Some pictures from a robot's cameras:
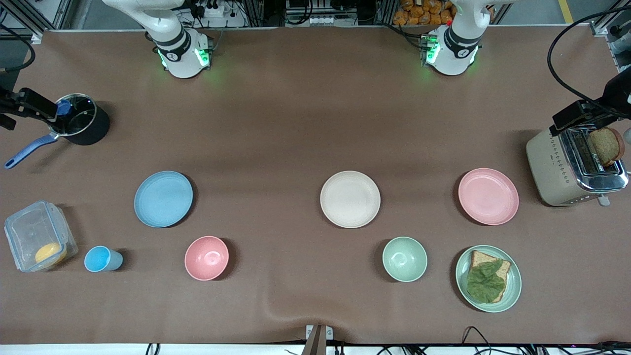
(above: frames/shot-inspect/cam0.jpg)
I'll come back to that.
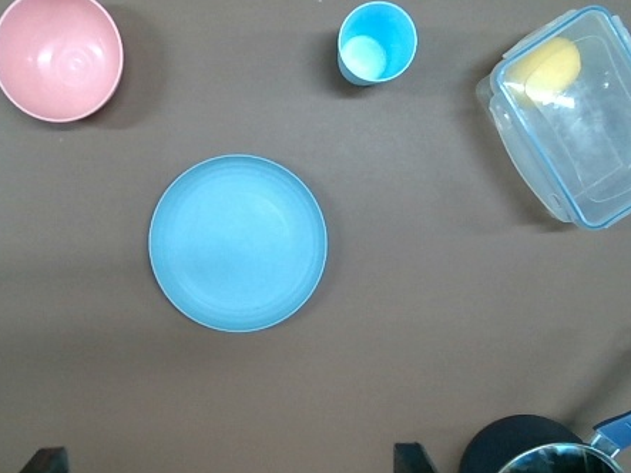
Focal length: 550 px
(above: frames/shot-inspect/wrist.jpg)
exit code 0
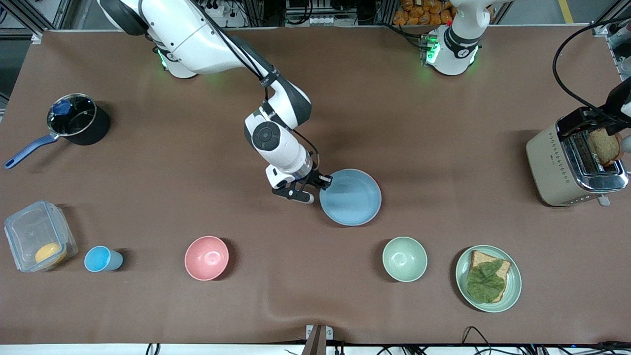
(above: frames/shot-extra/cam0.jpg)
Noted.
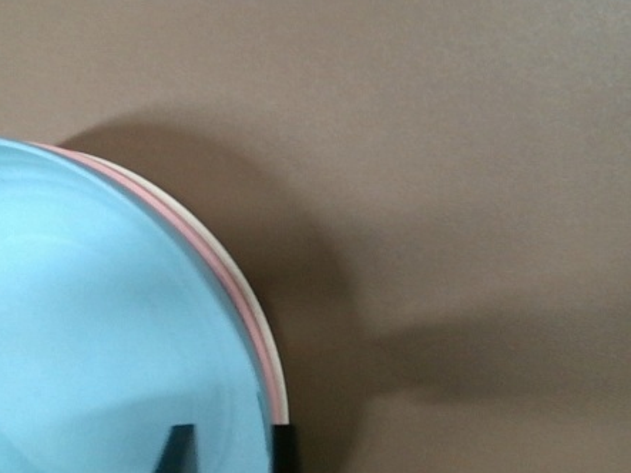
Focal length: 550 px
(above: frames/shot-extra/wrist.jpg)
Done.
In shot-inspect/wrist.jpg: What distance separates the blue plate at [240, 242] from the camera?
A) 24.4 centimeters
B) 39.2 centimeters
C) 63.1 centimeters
C
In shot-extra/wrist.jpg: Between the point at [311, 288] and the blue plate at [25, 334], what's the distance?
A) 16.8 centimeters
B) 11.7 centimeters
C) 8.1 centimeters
B
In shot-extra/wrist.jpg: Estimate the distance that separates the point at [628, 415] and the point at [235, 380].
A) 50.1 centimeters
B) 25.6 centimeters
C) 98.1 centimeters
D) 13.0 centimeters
D
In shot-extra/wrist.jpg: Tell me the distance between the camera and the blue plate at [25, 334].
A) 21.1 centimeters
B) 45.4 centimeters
A
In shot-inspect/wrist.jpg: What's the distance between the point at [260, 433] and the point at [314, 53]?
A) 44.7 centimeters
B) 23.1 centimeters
A
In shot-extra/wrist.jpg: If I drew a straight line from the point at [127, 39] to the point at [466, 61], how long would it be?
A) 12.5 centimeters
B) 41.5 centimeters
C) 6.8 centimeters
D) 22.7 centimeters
A
